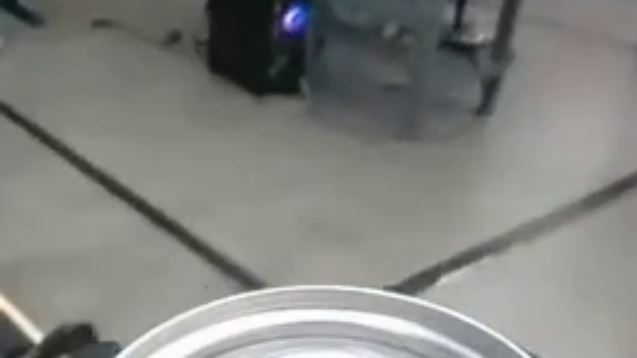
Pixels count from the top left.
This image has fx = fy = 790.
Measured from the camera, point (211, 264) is two hundred twenty-eight centimetres away.
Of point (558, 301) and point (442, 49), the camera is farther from point (442, 49).
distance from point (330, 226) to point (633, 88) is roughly two hundred twenty-four centimetres
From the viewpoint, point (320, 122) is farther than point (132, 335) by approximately one hundred thirty-six centimetres.
